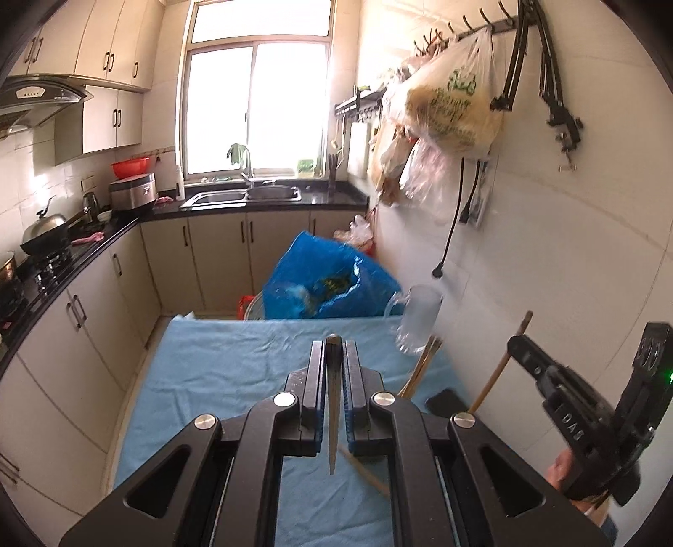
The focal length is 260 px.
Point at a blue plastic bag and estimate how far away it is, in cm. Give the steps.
Location: (321, 278)
Edges: (271, 275), (388, 274)
Size in pixels = √((388 - 271)² + (275 - 274)²) = 117 px
Actual size ≈ 40.0 cm
Depth = focal length · actual size / size in pixels = 260 · 40.0 / 117 = 88.9 cm
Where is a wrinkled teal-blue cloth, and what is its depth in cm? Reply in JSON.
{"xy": [215, 367], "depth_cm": 49.7}
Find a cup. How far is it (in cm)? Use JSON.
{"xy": [421, 302], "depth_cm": 52.3}
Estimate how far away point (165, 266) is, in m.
1.428
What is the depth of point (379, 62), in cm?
105.2
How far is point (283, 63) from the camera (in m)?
1.403
